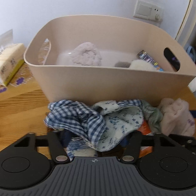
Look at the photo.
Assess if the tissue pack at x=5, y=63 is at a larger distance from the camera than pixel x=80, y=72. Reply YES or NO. YES
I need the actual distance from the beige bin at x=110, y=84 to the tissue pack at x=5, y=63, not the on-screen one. About 26.0 cm
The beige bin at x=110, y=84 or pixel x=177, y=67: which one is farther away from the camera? Pixel x=177, y=67
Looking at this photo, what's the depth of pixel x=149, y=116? About 16.0 cm
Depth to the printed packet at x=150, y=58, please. About 27.4 cm
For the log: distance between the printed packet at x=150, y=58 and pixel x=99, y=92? About 21.1 cm
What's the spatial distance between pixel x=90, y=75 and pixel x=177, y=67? About 21.4 cm
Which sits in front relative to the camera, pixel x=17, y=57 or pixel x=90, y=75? Pixel x=90, y=75
